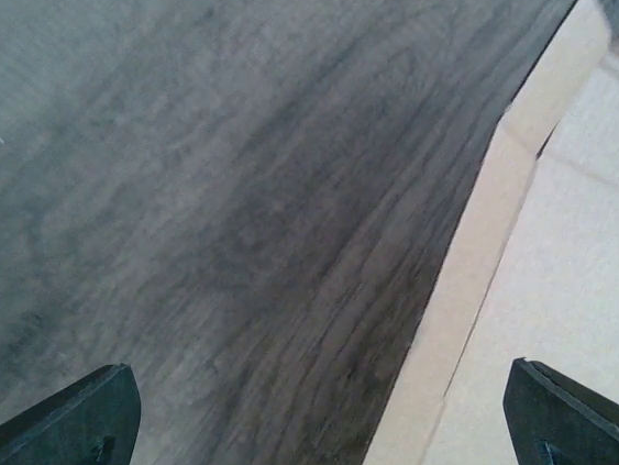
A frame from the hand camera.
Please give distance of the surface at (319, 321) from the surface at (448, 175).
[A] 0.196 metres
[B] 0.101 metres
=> B
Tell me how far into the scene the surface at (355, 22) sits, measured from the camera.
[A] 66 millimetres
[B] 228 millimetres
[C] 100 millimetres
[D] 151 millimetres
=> B
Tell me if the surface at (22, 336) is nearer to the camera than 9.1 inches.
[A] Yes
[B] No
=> A
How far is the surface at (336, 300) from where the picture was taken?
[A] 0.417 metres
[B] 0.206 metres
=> B
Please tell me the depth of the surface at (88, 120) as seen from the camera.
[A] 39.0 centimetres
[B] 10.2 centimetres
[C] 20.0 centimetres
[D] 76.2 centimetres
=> C
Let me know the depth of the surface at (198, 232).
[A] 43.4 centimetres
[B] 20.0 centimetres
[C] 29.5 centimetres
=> B
